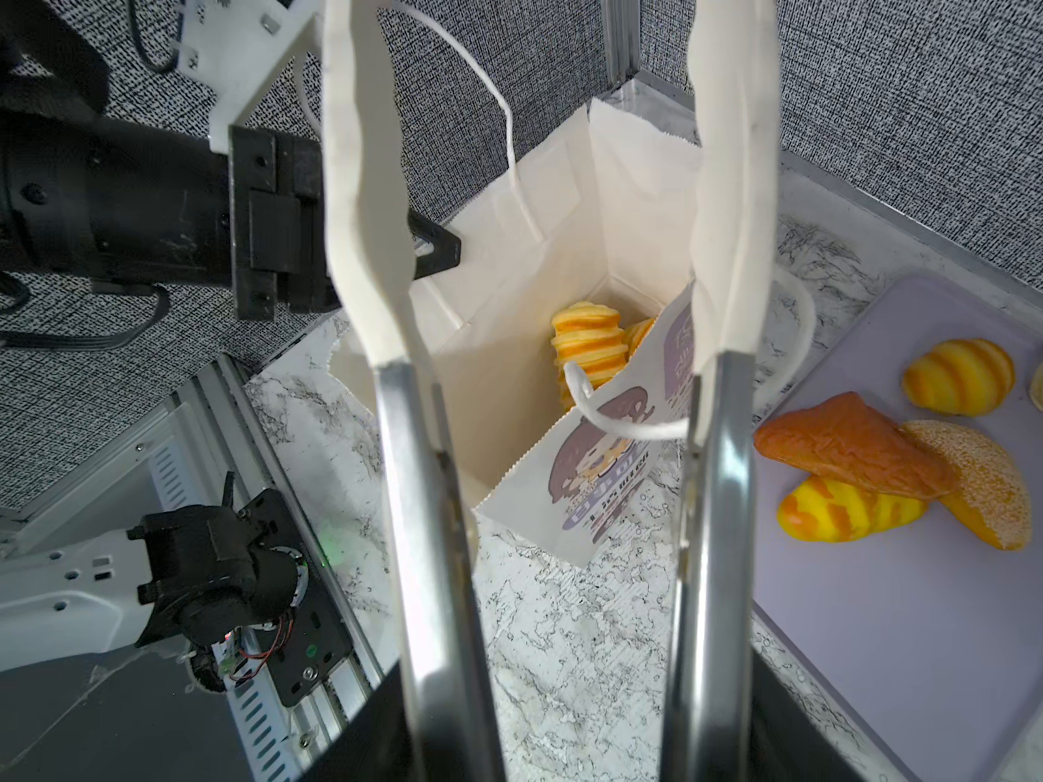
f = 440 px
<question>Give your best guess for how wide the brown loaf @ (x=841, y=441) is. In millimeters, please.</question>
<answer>64</answer>
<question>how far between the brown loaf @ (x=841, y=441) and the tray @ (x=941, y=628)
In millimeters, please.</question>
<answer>162</answer>
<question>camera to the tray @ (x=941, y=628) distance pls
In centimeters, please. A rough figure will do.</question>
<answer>36</answer>
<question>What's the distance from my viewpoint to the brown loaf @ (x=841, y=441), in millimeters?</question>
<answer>362</answer>
